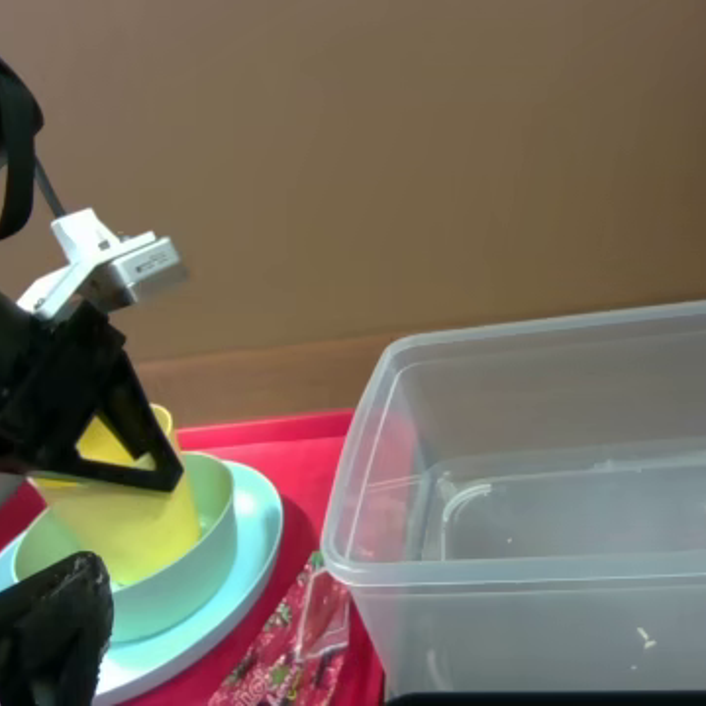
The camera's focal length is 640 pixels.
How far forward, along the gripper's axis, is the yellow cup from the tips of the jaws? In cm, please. 18.5 cm
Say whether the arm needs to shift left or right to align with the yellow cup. Left
